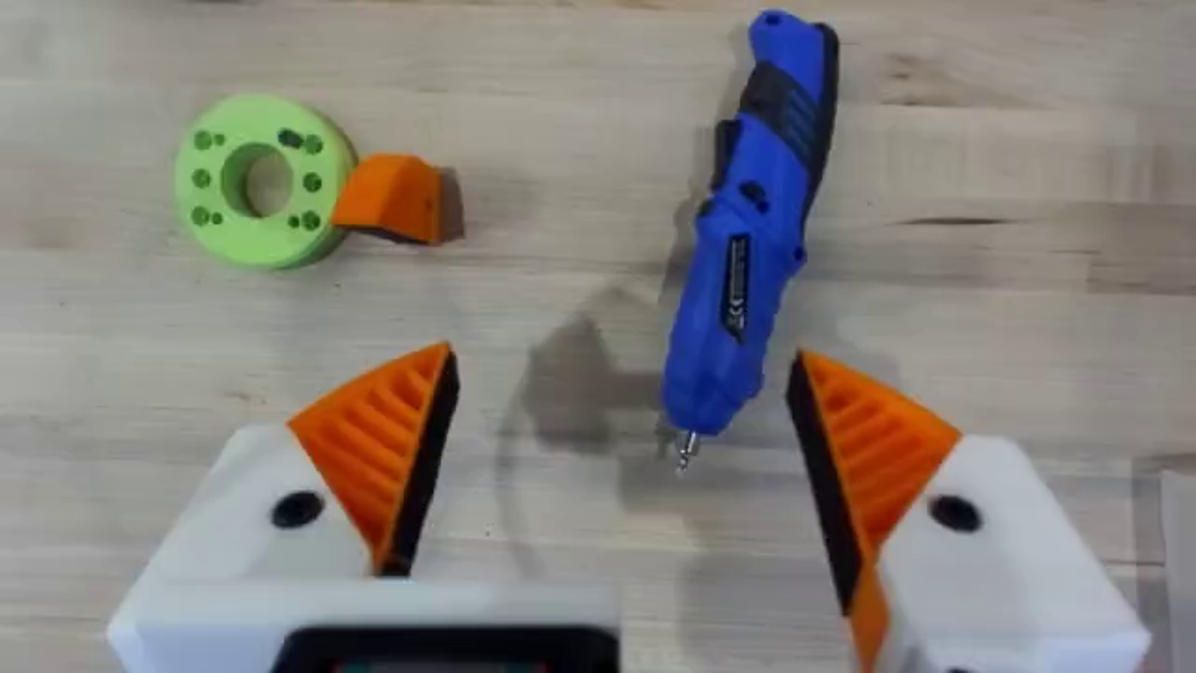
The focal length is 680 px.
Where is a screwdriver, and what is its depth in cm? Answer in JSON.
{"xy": [752, 240], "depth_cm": 31.4}
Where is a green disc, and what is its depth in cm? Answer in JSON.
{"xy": [264, 178], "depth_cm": 36.3}
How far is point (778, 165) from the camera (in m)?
0.316
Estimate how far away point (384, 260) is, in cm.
36.4
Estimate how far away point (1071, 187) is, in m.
0.349
